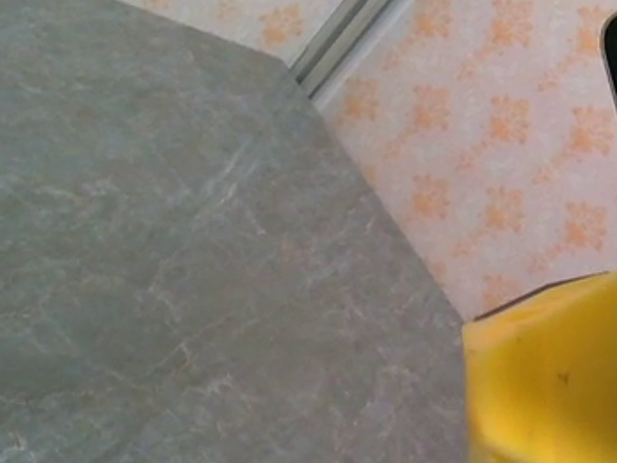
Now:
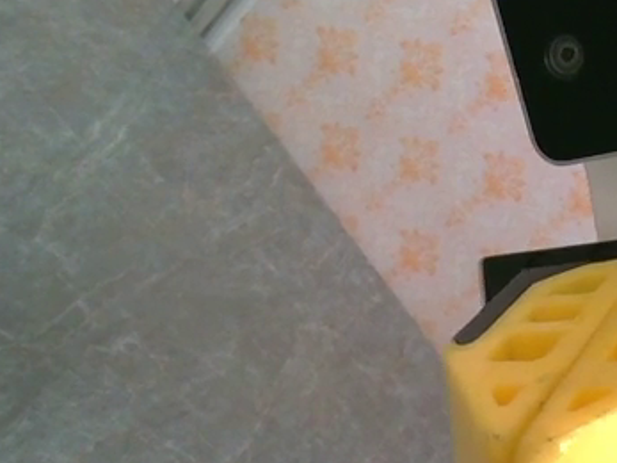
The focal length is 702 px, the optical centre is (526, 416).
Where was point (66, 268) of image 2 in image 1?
[173, 314]
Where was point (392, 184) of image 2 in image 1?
[477, 232]
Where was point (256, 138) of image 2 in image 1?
[353, 189]
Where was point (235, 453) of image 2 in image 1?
out of view
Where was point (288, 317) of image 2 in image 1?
[372, 360]
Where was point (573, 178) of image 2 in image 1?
out of view
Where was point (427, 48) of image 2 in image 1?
[516, 104]
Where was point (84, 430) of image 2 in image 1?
out of view
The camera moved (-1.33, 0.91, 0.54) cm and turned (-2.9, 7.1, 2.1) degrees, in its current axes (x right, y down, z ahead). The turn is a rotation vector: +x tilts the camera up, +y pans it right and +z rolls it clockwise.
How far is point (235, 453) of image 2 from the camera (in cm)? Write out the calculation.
In image 1: out of view, so can't triangulate
Depth by eye ~ 42.8 cm
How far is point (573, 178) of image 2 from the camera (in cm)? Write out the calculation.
In image 1: out of view, so can't triangulate
Depth by eye ~ 69.5 cm
